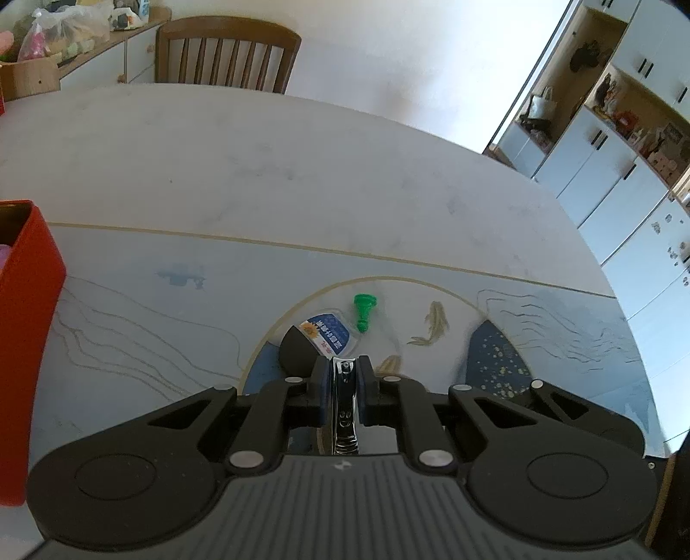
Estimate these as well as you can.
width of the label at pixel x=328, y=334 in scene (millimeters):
29
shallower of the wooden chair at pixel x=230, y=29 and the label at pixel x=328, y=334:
label
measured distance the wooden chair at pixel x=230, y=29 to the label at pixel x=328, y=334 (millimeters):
990
